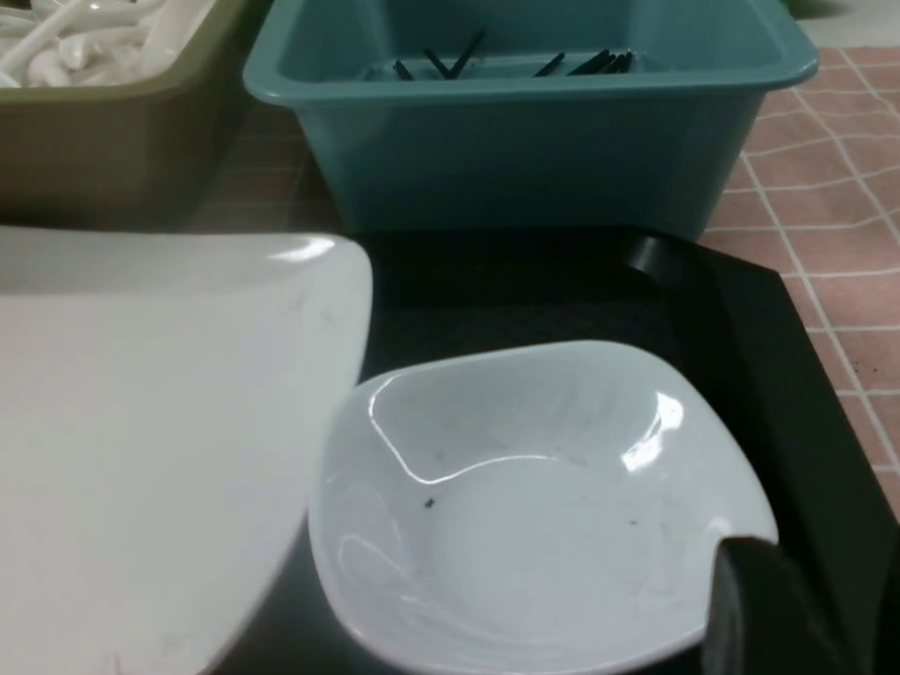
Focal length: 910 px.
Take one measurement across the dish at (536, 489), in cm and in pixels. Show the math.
Actual span ~ 13.0 cm
Edge pixels: (313, 552), (757, 482)
Apparent span = sqrt((757 - 313)**2 + (552 - 482)**2) = 449 px
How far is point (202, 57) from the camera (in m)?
0.390
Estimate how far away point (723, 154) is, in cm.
38.6
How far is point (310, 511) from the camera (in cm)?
27.6
